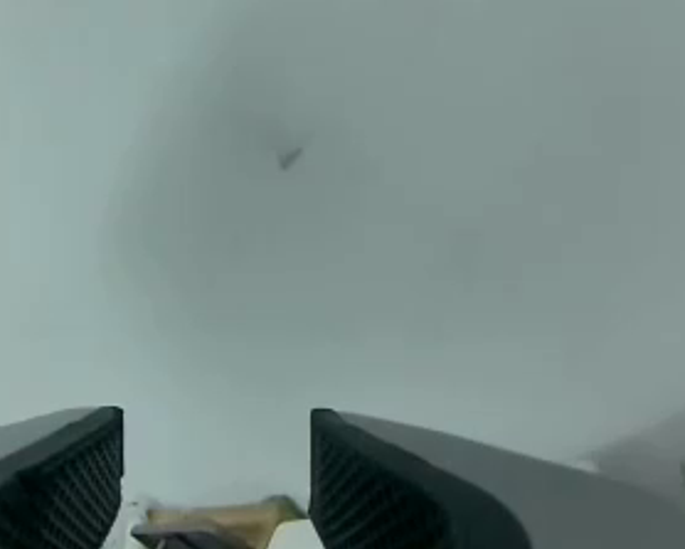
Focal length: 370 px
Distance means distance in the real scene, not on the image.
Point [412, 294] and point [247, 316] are 18.7 centimeters apart.
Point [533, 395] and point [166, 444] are 61.2 centimeters apart.
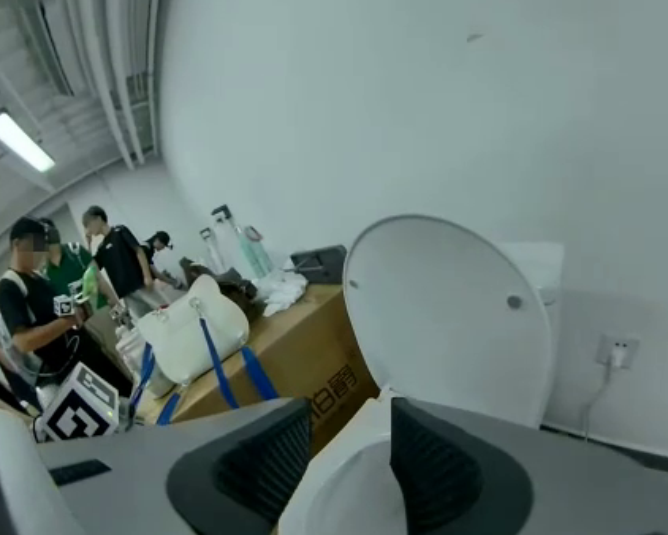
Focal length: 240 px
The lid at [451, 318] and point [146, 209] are 421.0 centimeters apart.
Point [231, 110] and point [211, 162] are 61.0 centimeters apart.
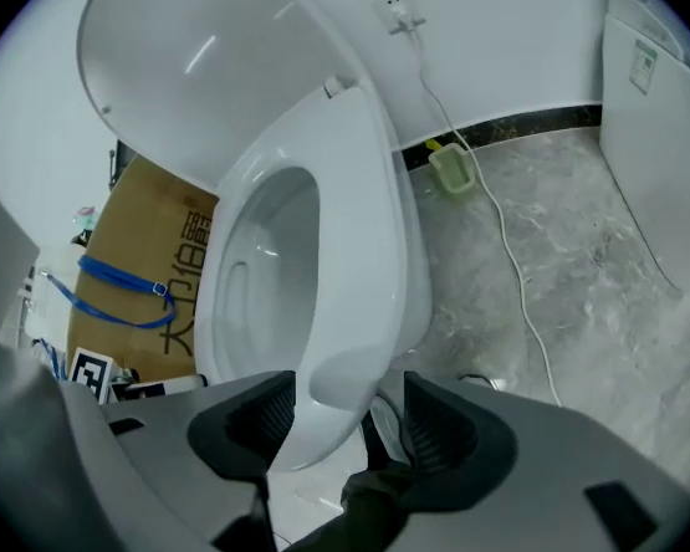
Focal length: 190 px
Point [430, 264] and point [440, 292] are 8.1 centimeters apart.
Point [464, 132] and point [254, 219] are 63.0 centimeters apart.
